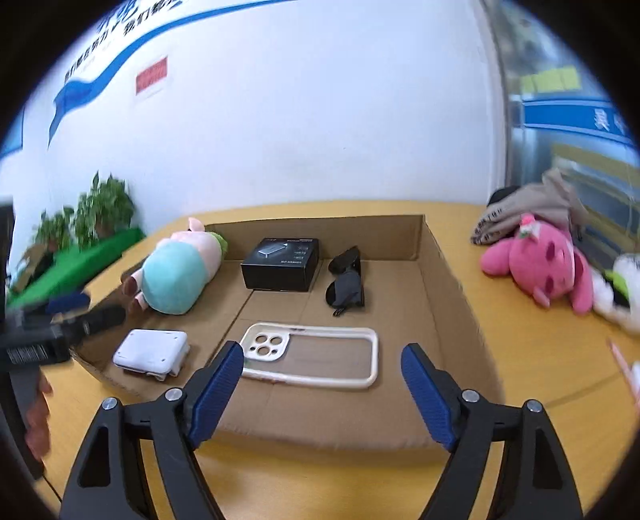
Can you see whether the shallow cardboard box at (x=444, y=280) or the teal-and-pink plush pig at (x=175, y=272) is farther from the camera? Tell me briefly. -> The teal-and-pink plush pig is further away.
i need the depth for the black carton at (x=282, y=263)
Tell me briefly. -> About 34.8 cm from the camera.
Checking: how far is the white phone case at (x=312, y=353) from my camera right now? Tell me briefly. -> About 25.6 cm from the camera.
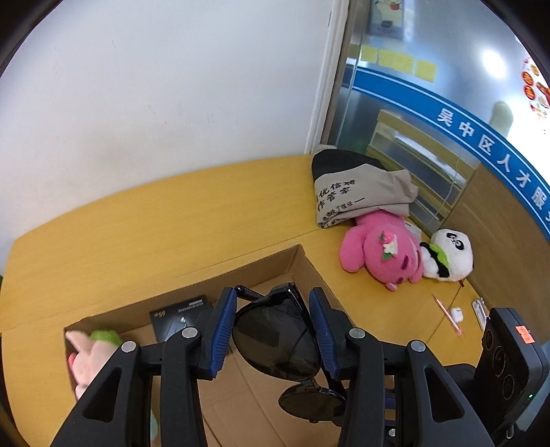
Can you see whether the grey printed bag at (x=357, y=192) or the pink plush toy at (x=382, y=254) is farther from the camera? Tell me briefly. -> The grey printed bag is further away.
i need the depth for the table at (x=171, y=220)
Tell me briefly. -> About 49.6 cm from the camera.
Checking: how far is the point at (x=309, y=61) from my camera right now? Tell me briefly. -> About 55.3 cm from the camera.
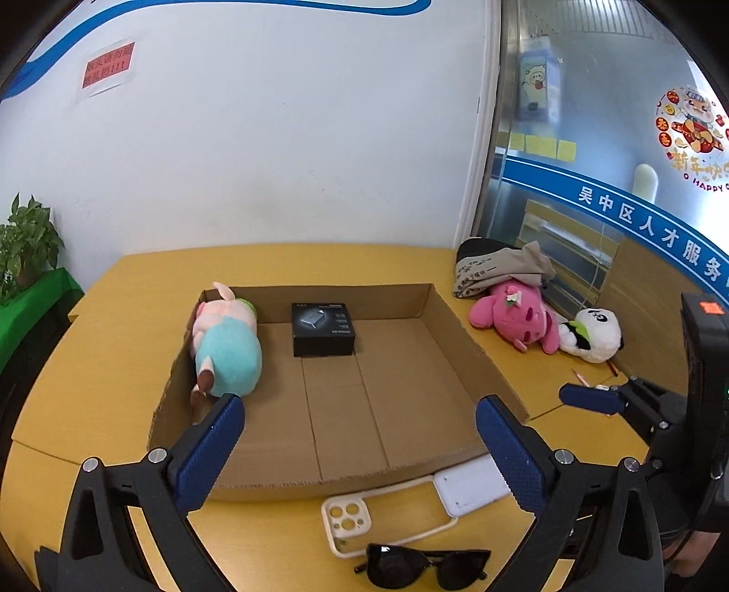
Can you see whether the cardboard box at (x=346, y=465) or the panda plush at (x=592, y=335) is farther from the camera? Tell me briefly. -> The panda plush is further away.
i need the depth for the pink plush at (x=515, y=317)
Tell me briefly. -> About 52.5 cm from the camera.
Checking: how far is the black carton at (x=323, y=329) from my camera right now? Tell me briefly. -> About 45.1 cm from the camera.
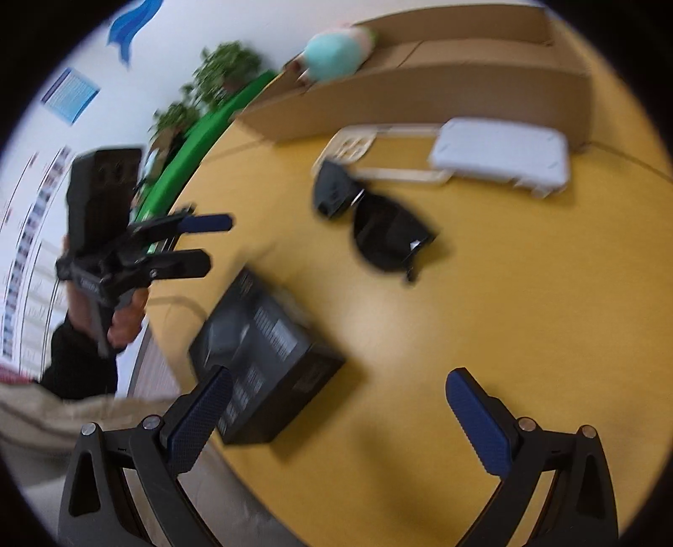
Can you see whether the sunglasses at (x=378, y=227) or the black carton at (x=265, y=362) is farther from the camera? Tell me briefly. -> The sunglasses is further away.
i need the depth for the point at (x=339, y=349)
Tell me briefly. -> About 17.9 cm from the camera.
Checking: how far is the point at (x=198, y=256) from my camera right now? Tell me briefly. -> About 14.9 cm from the camera.
